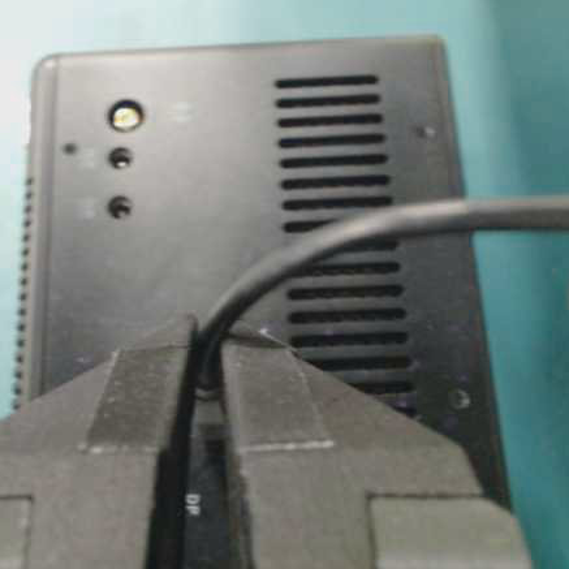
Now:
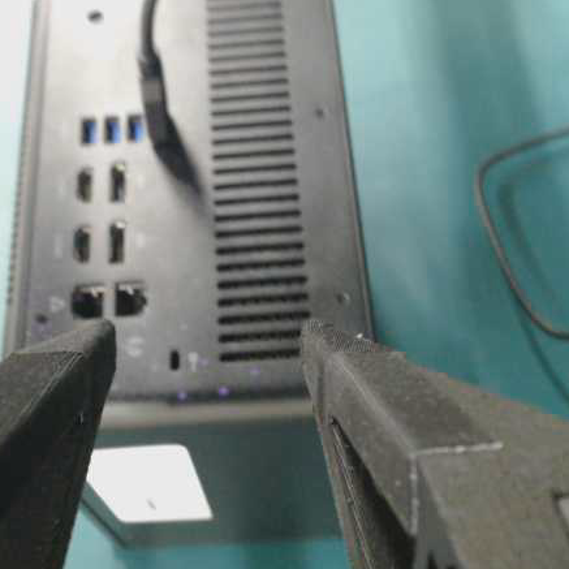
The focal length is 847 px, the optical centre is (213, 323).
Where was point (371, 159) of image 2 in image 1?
hidden
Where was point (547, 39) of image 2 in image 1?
out of view
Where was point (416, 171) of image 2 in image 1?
[500, 279]
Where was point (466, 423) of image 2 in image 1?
on the gripper
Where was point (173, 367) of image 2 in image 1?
out of view
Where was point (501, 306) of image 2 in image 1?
out of view
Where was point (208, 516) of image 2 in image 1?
out of view
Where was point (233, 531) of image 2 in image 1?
out of view
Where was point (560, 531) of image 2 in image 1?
on the gripper
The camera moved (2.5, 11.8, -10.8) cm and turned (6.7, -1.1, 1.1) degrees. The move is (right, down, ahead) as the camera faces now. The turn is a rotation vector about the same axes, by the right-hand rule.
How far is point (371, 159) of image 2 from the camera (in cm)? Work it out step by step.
In image 1: hidden, so can't triangulate
Depth by eye ≈ 52.6 cm
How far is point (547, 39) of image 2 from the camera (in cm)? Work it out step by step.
In image 1: out of view, so can't triangulate
Depth by eye ≈ 56.0 cm
